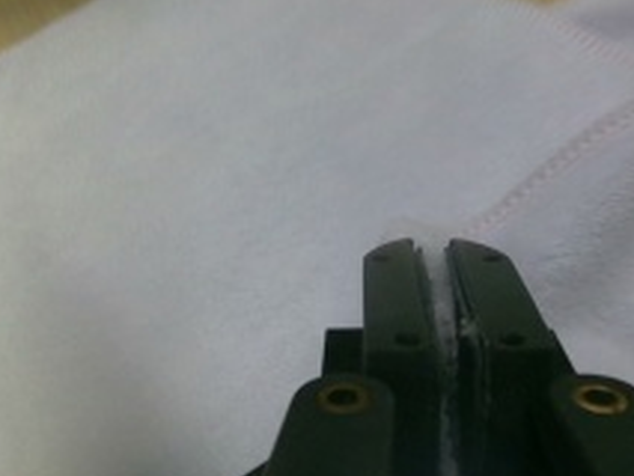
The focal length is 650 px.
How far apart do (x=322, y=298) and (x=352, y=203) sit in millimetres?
30

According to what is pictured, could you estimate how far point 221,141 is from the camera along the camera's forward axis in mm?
212

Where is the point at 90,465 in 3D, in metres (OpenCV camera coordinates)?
(-0.052, 0.053, 0.153)

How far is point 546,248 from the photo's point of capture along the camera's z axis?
4.85 inches

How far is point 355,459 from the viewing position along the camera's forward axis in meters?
0.06

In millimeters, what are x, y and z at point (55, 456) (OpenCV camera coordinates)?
(-63, 53, 161)

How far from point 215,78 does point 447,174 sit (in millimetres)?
100

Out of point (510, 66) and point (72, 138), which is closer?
point (510, 66)

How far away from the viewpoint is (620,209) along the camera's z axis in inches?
4.79

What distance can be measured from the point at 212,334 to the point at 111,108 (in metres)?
0.11

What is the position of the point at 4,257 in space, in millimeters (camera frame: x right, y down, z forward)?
(-96, 6, 208)

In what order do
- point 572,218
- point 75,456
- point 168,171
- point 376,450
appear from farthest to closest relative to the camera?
point 168,171, point 75,456, point 572,218, point 376,450

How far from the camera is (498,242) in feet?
0.44

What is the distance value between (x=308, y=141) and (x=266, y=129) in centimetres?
1.7

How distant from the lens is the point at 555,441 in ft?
0.21

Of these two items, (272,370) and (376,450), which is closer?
(376,450)

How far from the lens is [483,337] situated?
77mm

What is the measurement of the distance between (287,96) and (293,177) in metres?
0.04

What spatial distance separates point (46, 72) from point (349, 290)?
171mm

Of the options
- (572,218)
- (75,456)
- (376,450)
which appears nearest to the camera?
(376,450)

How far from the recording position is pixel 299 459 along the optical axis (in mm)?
61

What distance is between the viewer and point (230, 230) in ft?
0.61

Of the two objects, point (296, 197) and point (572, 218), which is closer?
point (572, 218)
